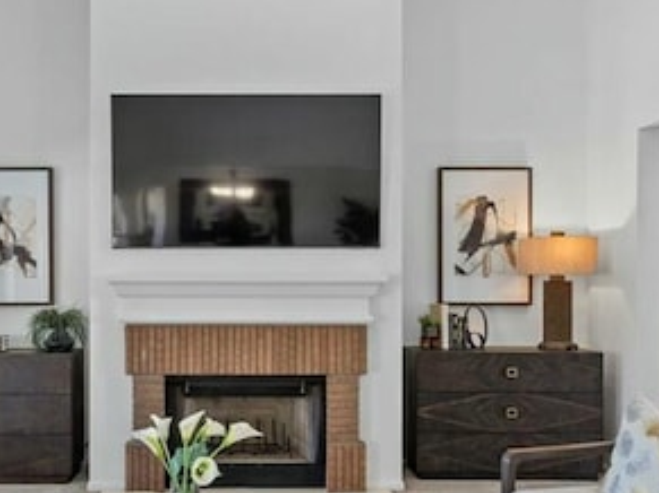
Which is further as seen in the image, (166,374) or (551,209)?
(551,209)

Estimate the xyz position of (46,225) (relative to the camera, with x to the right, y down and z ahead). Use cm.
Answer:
(-201, -15, 465)

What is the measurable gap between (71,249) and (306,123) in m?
1.92

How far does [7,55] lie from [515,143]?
370 centimetres

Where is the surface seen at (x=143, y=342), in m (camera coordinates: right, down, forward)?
(-1.13, 0.59, 4.02)

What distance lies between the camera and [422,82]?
17.1 feet

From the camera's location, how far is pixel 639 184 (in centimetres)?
468

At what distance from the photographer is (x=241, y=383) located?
13.7 ft

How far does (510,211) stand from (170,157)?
2.48 m

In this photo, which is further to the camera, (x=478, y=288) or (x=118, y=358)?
(x=478, y=288)

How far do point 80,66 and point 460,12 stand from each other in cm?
277

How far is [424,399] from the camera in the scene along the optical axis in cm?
447

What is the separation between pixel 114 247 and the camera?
4043 mm

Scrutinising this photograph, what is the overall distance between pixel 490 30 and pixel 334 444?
3184 millimetres

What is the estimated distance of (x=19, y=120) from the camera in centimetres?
473

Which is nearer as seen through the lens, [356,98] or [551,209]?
[356,98]

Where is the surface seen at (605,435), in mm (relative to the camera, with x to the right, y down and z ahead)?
(1810, 1277, 4810)

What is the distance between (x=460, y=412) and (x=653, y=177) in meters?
1.93

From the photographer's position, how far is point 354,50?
434 centimetres

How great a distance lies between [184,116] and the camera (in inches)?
162

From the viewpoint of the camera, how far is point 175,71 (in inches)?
164
